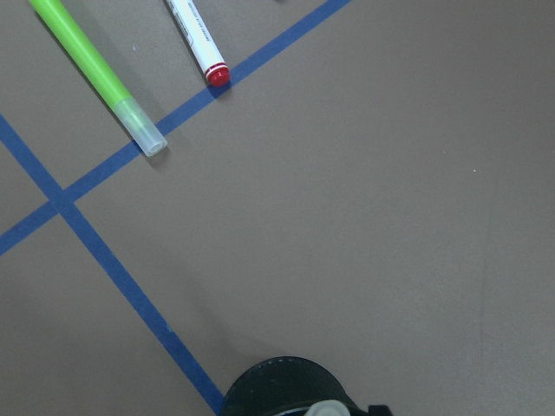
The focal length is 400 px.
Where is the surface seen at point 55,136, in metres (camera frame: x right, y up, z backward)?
(-0.139, 0.046, -0.253)

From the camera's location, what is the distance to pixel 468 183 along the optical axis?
0.276 metres

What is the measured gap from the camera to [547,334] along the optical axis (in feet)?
0.876

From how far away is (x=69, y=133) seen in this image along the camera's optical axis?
0.254 metres

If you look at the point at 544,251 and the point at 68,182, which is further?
the point at 544,251

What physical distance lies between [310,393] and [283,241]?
3.56 inches

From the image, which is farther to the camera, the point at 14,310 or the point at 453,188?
the point at 453,188

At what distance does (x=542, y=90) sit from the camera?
0.291 meters

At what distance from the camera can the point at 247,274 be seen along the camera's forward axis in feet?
0.829

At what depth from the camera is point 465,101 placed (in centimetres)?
28.4

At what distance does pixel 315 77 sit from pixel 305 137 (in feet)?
0.141

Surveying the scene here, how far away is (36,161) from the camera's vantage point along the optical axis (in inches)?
9.81

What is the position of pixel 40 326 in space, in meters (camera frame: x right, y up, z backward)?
(-0.140, -0.069, -0.237)

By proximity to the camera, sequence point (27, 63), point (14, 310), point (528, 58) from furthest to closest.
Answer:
point (528, 58) → point (27, 63) → point (14, 310)

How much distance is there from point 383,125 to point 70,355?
245 mm

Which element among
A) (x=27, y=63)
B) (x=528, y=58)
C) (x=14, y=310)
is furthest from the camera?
(x=528, y=58)

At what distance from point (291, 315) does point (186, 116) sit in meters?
0.144

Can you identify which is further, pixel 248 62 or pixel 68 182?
pixel 248 62

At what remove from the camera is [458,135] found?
0.918 ft

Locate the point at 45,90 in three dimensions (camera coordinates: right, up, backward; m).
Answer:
(-0.148, 0.076, -0.256)

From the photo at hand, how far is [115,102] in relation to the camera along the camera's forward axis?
0.248 m

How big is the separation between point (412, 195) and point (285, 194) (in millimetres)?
86

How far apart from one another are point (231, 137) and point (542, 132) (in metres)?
0.221
